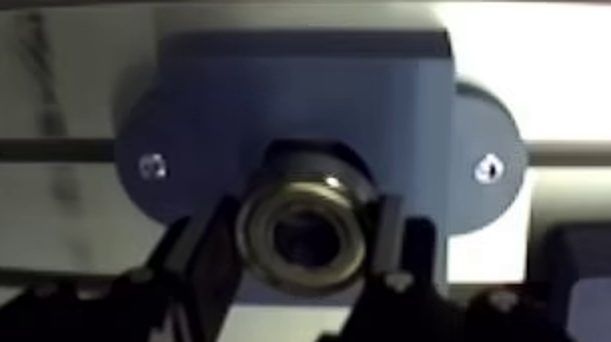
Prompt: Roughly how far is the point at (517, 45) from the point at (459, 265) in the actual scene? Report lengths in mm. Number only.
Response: 72

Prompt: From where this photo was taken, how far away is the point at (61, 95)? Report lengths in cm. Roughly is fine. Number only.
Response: 23

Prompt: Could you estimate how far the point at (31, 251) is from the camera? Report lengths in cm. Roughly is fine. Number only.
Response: 25

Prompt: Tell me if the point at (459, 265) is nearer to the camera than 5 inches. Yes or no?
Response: no

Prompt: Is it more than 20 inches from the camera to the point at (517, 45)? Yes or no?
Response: no

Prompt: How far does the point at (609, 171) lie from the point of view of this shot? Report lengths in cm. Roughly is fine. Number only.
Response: 22

